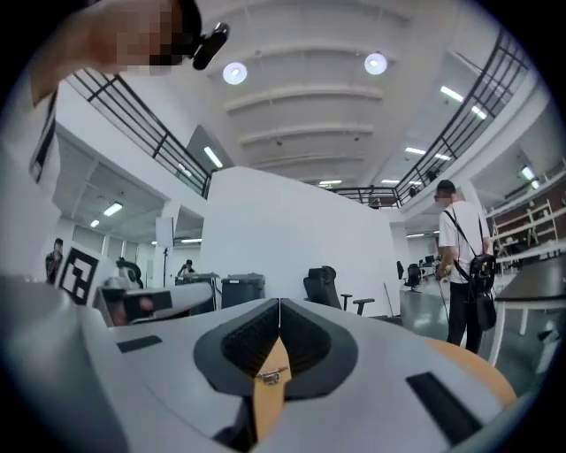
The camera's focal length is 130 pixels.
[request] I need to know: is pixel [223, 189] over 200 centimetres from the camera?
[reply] yes
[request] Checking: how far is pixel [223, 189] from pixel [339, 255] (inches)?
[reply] 114.0 inches
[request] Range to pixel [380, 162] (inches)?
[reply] 175.3 inches
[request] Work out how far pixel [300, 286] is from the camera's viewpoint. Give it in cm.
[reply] 221.4 centimetres
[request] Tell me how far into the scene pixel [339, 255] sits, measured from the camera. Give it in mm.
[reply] 2299 millimetres
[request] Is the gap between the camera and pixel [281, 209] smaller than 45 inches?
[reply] no
